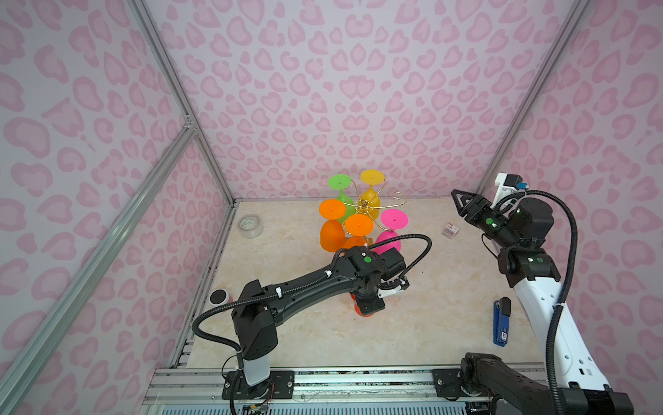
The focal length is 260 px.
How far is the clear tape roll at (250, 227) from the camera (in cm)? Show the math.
Edges: (237, 227), (263, 227)
Physical size ≈ 11.4 cm
Size in pixels = 263 - 237 = 26 px
Depth = focal length × physical size / size in pixels = 260 × 11.4 / 26 = 114.0 cm
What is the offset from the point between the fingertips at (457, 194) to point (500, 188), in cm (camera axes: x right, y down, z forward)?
5.8, -0.3, -9.2
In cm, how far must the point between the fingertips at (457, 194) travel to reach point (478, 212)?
11.0
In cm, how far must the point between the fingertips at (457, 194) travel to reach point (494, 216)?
12.4
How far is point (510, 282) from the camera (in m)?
0.526
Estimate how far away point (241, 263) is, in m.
1.017
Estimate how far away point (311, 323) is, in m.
0.868
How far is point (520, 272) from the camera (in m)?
0.497
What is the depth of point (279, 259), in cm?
103.3
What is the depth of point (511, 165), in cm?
103.2
